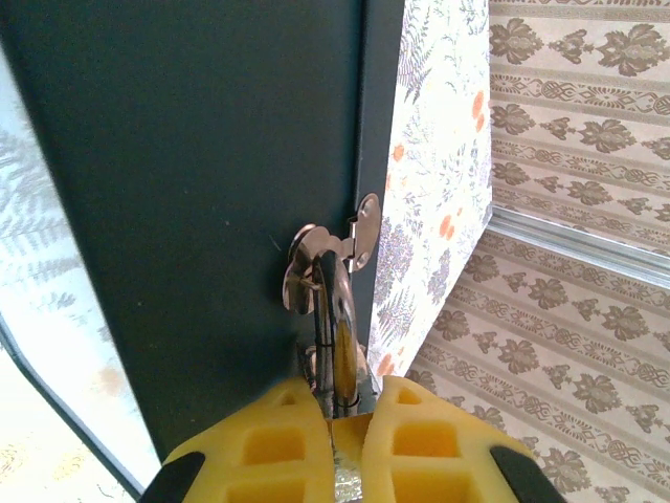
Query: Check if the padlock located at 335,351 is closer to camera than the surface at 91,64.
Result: No
